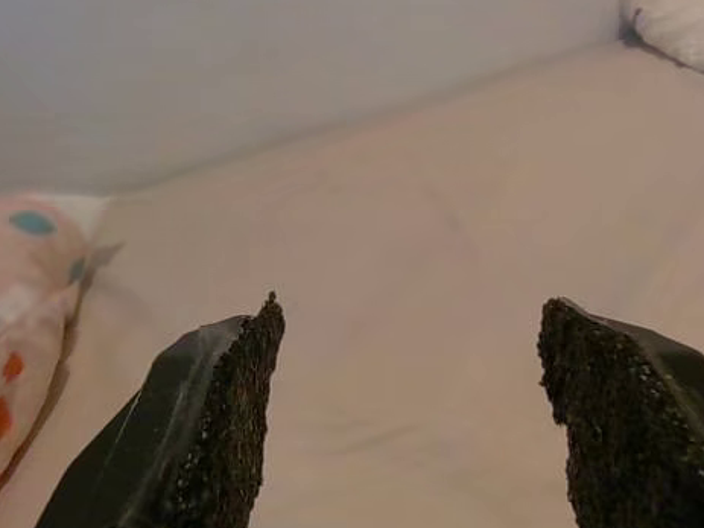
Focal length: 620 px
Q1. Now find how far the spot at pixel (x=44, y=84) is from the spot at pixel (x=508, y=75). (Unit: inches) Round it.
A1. Approximately 25in.

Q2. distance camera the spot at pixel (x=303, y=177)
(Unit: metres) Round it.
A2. Approximately 0.77m.

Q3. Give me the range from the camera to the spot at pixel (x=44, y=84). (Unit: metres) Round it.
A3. Approximately 0.83m.

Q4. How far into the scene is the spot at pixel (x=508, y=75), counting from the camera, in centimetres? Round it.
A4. Approximately 87cm.

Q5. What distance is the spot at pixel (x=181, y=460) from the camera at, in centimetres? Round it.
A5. Approximately 6cm.

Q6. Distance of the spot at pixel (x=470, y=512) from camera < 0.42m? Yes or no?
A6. Yes.

